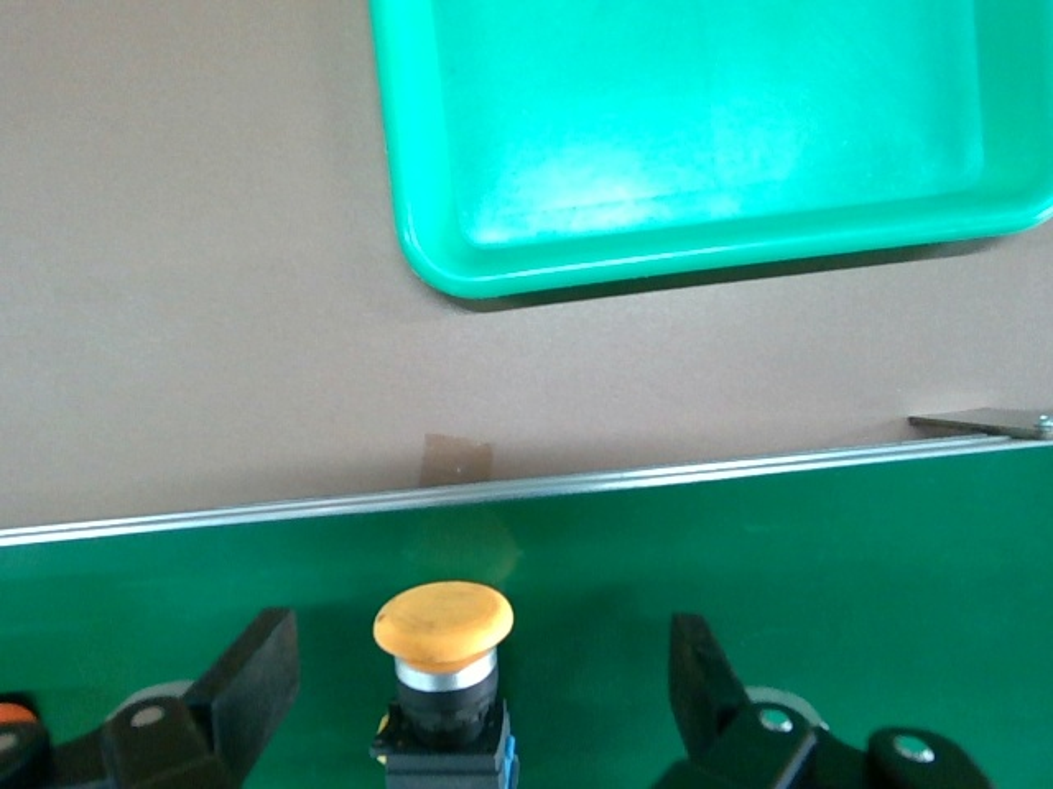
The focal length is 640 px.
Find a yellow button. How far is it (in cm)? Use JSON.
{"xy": [440, 625], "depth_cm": 16.6}
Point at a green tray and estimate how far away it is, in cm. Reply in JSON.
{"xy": [579, 143], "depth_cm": 25.9}
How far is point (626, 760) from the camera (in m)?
0.199
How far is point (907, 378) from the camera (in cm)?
25.9
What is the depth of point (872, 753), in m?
0.096
